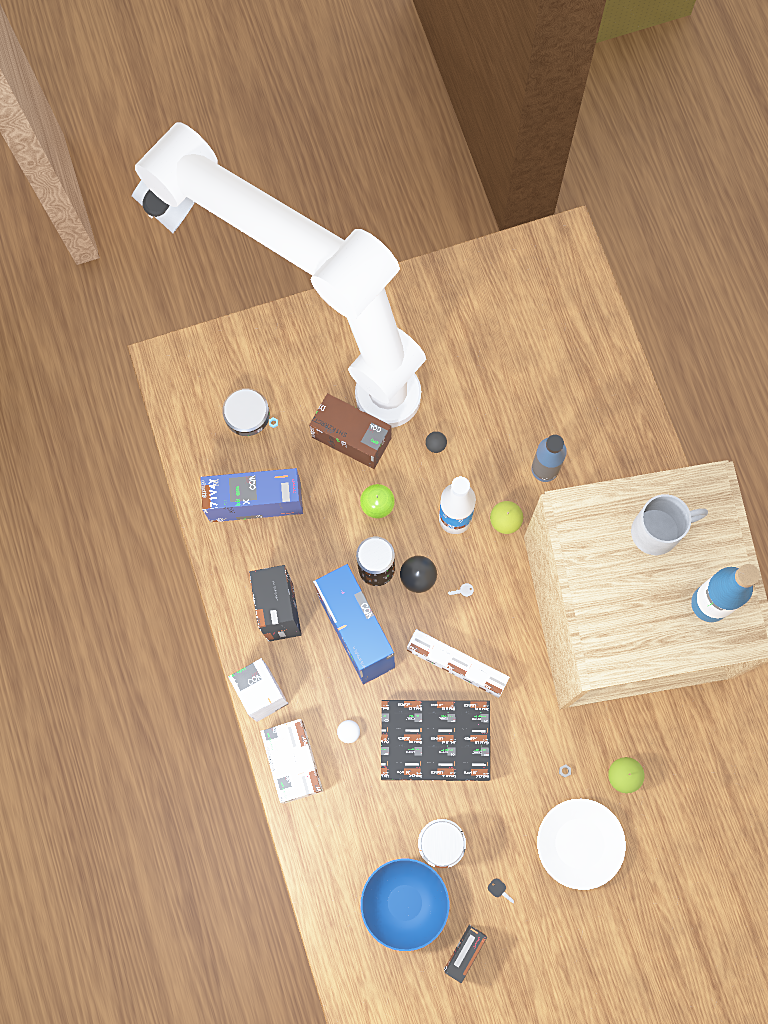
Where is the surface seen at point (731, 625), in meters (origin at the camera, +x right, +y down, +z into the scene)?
(0.538, 0.176, 2.013)

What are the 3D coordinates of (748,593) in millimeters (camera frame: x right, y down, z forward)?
(521, 117, 1861)

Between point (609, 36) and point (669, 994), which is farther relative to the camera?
point (609, 36)

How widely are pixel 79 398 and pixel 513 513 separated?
145.4 cm

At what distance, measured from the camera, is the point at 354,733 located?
7.377ft

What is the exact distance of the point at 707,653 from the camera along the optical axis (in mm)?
2004

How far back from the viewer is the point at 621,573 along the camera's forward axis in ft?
6.678

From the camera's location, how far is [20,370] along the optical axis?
10.977 feet

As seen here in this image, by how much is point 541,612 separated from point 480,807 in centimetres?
35.5

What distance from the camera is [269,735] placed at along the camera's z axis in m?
2.212

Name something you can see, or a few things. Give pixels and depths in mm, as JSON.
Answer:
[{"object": "mug", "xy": [663, 524], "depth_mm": 2049}]

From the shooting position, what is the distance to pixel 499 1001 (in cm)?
217.4

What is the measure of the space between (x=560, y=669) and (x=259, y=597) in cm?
51.9

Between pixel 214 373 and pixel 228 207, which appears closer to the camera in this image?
pixel 228 207

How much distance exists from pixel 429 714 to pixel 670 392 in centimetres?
140.6

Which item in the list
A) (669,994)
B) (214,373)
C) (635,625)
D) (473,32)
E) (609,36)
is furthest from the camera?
(609,36)

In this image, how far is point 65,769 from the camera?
3101 mm

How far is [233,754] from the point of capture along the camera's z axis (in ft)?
10.183
